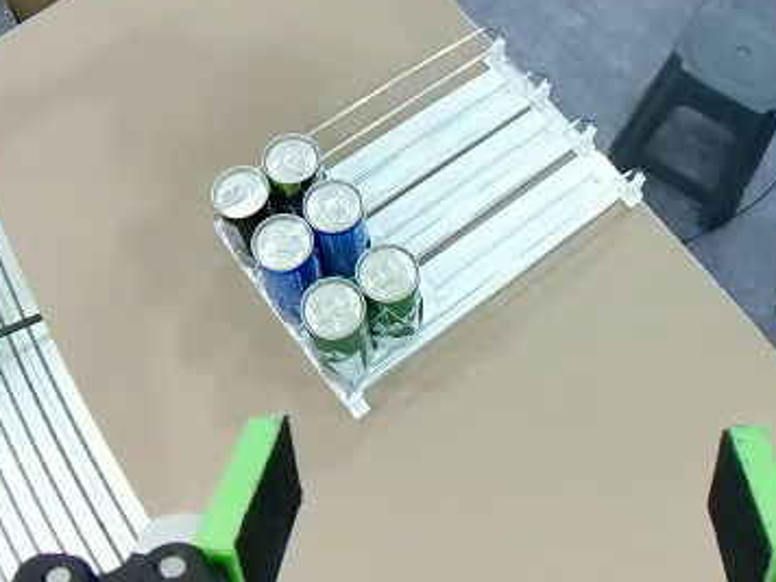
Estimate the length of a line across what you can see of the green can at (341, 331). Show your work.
Actual size ≈ 4.7 cm
Edges: (309, 337), (367, 328)
Apparent size = √((367 − 309)² + (337 − 328)²) = 59 px
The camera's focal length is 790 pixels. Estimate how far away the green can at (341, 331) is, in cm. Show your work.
Depth = focal length × actual size ÷ apparent size = 790 × 4.7 ÷ 59 = 62.9 cm
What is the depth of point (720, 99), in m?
1.521
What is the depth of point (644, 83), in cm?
203.4
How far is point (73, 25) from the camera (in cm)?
88.5
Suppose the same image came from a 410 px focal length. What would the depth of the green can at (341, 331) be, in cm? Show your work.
Depth = focal length × actual size ÷ apparent size = 410 × 4.7 ÷ 59 = 32.7 cm
